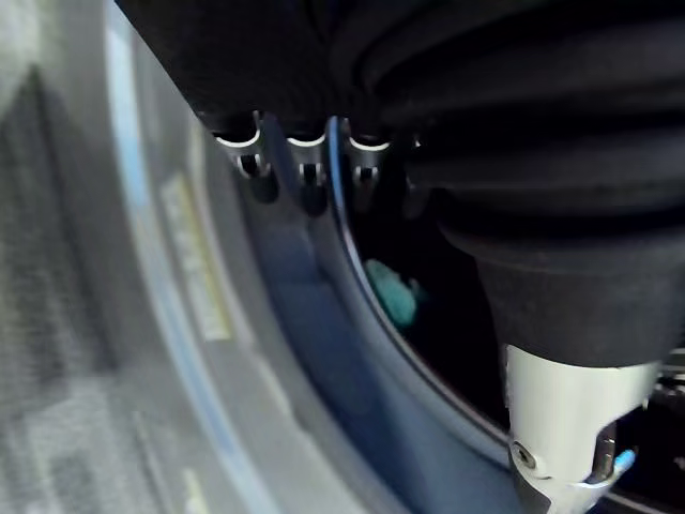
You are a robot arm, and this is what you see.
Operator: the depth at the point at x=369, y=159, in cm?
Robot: 12.0 centimeters
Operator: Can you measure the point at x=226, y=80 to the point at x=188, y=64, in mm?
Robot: 10 millimeters
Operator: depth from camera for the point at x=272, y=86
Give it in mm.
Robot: 89 millimeters
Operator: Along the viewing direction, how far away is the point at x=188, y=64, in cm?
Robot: 7.9 centimeters
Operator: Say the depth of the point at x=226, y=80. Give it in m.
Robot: 0.087 meters
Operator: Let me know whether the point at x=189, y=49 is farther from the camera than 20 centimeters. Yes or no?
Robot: no
